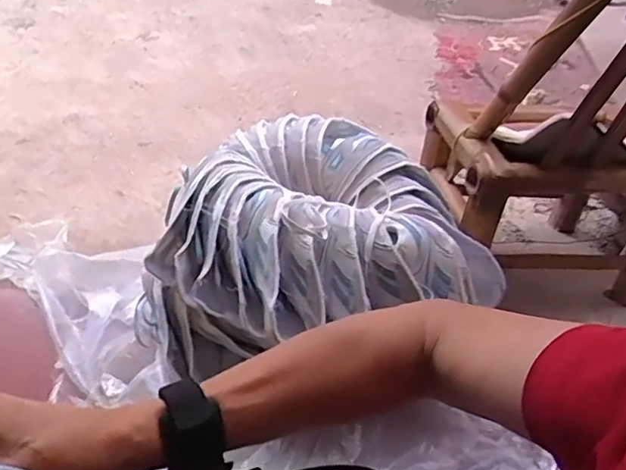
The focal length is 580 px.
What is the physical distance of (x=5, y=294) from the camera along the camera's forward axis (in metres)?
1.037

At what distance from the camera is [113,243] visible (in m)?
1.196

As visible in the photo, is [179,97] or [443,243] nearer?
[443,243]

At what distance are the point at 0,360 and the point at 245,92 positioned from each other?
1001 mm

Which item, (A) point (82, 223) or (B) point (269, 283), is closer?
(B) point (269, 283)

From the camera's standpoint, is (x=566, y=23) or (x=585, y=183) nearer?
(x=566, y=23)

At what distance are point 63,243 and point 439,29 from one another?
148.3 centimetres

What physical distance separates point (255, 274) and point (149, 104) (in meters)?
1.027

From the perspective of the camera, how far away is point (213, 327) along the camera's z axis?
0.852 metres

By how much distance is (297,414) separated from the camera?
37.2cm

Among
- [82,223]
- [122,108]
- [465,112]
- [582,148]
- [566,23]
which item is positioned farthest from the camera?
[122,108]

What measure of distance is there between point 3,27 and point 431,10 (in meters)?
1.549

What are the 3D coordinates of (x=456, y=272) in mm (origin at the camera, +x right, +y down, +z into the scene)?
(192, 50, 771)

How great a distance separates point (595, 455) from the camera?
270 mm

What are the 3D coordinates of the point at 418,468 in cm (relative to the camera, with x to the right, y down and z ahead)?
(14.6, 32.2, 78.9)

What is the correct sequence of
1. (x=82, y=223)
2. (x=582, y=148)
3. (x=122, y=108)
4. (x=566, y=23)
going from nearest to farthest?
(x=566, y=23) → (x=582, y=148) → (x=82, y=223) → (x=122, y=108)

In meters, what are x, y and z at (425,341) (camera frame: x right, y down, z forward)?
(0.073, 0.069, 0.372)

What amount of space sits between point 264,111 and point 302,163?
2.374 feet

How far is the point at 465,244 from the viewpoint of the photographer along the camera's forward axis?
84.8 centimetres

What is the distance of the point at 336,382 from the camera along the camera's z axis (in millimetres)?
367

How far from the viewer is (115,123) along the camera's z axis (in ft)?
5.070

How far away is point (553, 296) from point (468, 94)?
0.896 m

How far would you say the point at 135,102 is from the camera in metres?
1.622
